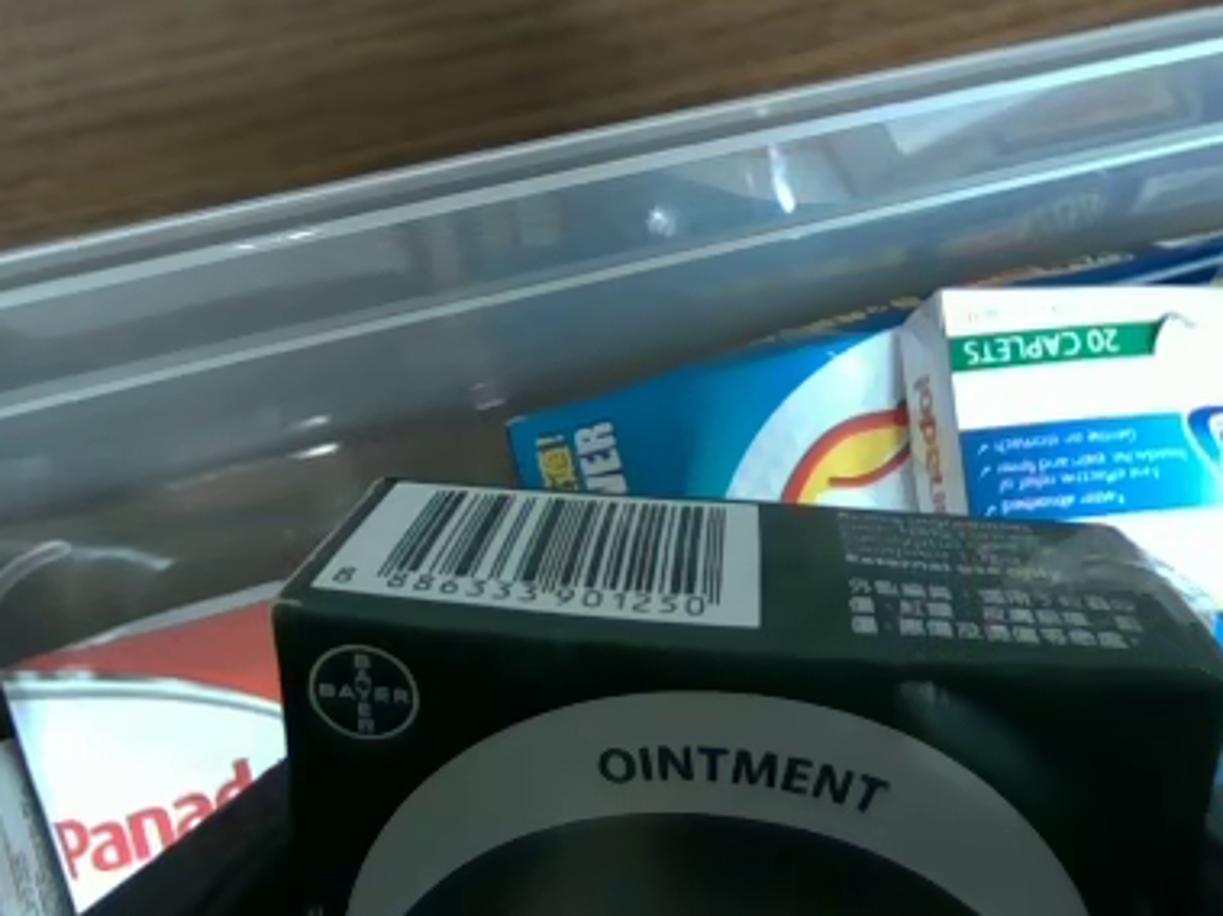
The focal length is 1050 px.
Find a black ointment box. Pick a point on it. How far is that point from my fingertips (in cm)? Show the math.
Where the fingertips would meet: at (692, 785), depth ~ 9.5 cm
Black ointment box: at (727, 746), depth ~ 6.7 cm
Forward = object depth - fingertip depth = 6.7 - 9.5 = -2.8 cm
Right of the fingertips ~ 0.3 cm
Down from the fingertips ~ -1.3 cm
Straight-line distance = sqrt(forward**2 + right**2 + down**2) = sqrt((-2.8)**2 + 0.3**2 + (-1.3)**2) = 3.1 cm
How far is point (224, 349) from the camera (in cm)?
13.2
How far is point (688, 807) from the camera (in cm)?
6.8
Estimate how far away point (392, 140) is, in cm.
20.4
